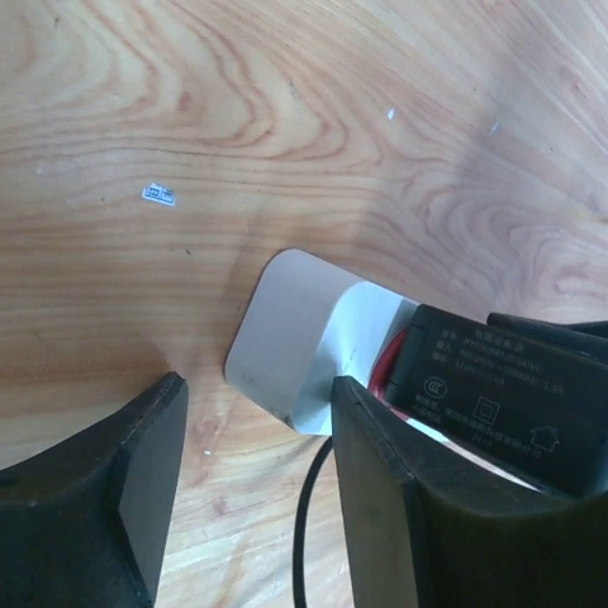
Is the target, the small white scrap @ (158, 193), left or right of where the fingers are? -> left
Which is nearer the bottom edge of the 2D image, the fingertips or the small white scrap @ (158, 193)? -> the fingertips
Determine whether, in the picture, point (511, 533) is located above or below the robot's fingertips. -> below
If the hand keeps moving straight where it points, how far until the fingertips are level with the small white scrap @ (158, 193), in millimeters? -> 20
